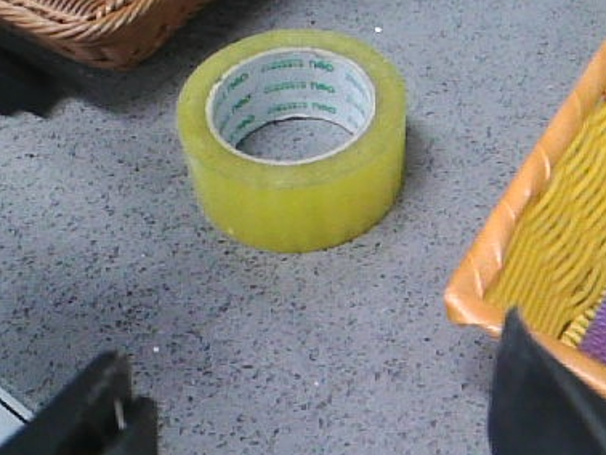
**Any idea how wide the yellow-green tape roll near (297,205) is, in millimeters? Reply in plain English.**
It measures about 104 millimeters.

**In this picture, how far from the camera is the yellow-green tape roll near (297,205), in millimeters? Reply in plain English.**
Somewhere near 353 millimeters.

